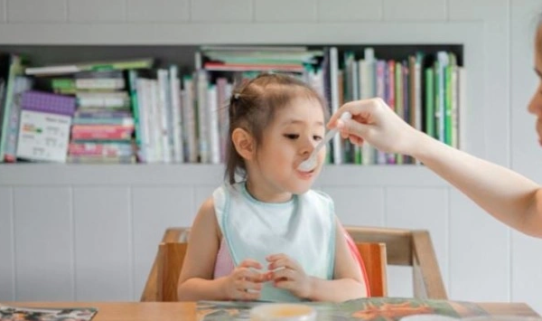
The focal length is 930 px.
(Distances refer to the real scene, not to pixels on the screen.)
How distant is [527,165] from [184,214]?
1043mm

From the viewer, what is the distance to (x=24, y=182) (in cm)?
287

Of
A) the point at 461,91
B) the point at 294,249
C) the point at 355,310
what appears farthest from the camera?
the point at 461,91

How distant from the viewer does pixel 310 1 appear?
2791mm

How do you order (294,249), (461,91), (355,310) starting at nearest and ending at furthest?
(355,310), (294,249), (461,91)

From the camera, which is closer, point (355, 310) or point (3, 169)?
point (355, 310)

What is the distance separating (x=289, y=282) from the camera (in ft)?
5.30

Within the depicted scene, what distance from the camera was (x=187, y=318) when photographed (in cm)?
146

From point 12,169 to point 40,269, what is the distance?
0.32 metres

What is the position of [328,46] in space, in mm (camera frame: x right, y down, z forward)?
(176, -349, 2865)

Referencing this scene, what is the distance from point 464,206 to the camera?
280 centimetres

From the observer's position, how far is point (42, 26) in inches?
111

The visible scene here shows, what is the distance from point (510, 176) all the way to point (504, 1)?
118 centimetres

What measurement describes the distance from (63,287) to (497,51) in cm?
151

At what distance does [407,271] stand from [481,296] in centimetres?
23

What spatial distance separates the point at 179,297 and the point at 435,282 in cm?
52

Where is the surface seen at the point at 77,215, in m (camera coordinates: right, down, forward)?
(-0.60, 0.17, 2.89)

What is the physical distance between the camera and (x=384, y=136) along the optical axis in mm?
1723

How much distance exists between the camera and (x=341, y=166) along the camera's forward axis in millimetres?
2797

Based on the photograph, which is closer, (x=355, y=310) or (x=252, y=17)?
(x=355, y=310)

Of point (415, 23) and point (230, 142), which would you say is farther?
point (415, 23)

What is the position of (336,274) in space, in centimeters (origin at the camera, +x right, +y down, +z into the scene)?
(13, 22, 182)

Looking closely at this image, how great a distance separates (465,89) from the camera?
277 cm
